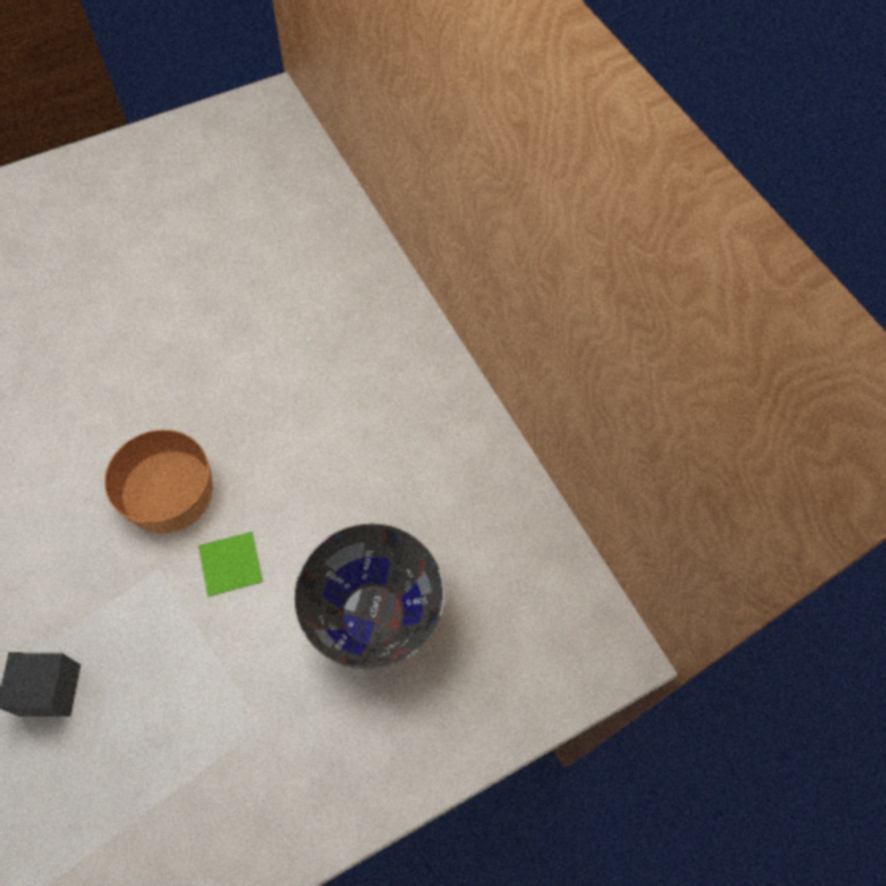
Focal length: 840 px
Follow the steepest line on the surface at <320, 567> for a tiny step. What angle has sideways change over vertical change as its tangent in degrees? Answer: 26 deg
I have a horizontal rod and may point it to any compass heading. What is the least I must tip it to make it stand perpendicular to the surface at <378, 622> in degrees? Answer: 90 deg
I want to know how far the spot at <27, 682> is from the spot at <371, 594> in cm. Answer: 38.3 cm
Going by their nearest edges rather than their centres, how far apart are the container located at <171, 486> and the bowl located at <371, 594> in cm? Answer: 16.7 cm
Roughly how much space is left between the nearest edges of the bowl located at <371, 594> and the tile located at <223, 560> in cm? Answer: 8.9 cm
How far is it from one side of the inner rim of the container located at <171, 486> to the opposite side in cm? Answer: 12.1 cm
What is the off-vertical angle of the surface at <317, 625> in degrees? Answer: 28 deg
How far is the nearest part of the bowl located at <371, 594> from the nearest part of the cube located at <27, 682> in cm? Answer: 25.8 cm
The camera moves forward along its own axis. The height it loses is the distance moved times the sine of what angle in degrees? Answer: 63 deg
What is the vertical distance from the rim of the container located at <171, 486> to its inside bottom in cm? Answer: 4.8 cm
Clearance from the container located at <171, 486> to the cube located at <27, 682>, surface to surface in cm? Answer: 16.4 cm
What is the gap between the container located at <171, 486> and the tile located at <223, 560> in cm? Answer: 2.9 cm
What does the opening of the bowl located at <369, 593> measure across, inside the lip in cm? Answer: 16.2 cm
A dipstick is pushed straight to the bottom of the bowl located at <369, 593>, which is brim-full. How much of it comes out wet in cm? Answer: 8.6 cm
